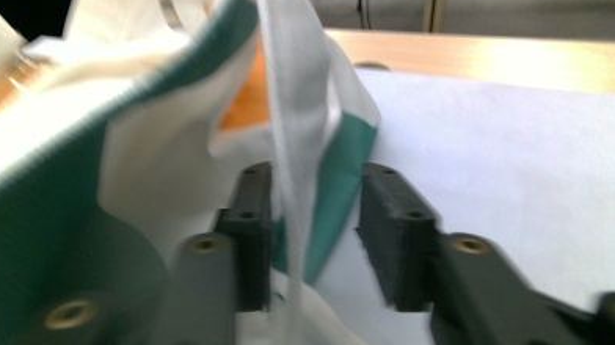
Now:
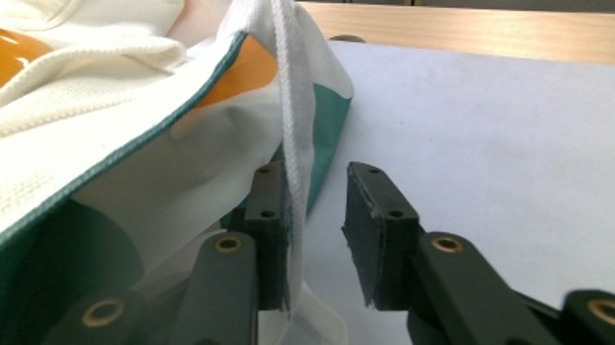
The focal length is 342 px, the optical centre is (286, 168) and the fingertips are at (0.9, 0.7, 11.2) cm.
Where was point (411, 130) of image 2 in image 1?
[439, 159]
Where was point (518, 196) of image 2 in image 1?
[554, 230]
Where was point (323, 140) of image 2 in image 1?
[352, 167]
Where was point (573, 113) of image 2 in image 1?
[611, 146]
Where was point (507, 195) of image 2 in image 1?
[542, 228]
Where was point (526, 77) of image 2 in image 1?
[557, 108]
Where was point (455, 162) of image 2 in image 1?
[486, 192]
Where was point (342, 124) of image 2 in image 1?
[369, 151]
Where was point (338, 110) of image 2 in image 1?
[365, 138]
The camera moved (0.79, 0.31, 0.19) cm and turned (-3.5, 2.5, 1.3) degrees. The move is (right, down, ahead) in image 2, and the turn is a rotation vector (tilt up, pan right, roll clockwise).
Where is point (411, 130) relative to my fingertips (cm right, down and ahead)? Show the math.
Match in image 1: (439, 159)
Lens distortion: small
Without the rotation = (439, 159) rotated by (3.5, -2.5, -1.3) degrees = (421, 135)
Parallax in x = 421 - 411 = 10 px
Pixels from centre = 421 - 286 = 135 px
Depth = (focal length * move right - pixels from centre * move ahead) / parallax = (342 * 0.79 - 135 * 0.19) / 10 = (270.18 - 25.65) / 10 = 244.53 / 10 = 24.5 cm
Right of the camera = (x - centre x) * depth / focal length = (411 - 286) * 24.5 / 342 = 9.0 cm
Down from the camera = (y - centre y) * depth / focal length = (130 - 168) * 24.5 / 342 = -2.7 cm
From the fingertips = (right, down, depth) - fingertips = (9.0, -2.7, 24.5) - (0.9, 0.7, 11.2) = (8.1, -3.4, 13.3) cm
Between the fingers? no
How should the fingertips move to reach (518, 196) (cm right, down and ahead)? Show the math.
Match in image 1: (554, 230)
Lens distortion: small
Without the rotation = (554, 230) rotated by (3.5, -2.5, -1.3) degrees = (530, 201)
Parallax in x = 530 - 518 = 12 px
Pixels from centre = 530 - 286 = 244 px
Depth = (focal length * move right - pixels from centre * move ahead) / parallax = (342 * 0.79 - 244 * 0.19) / 12 = (270.18 - 46.36) / 12 = 223.82 / 12 = 18.7 cm
Right of the camera = (x - centre x) * depth / focal length = (518 - 286) * 18.7 / 342 = 12.7 cm
Down from the camera = (y - centre y) * depth / focal length = (196 - 168) * 18.7 / 342 = 1.5 cm
From the fingertips = (right, down, depth) - fingertips = (12.7, 1.5, 18.7) - (0.9, 0.7, 11.2) = (11.8, 0.8, 7.5) cm
Between the fingers? no
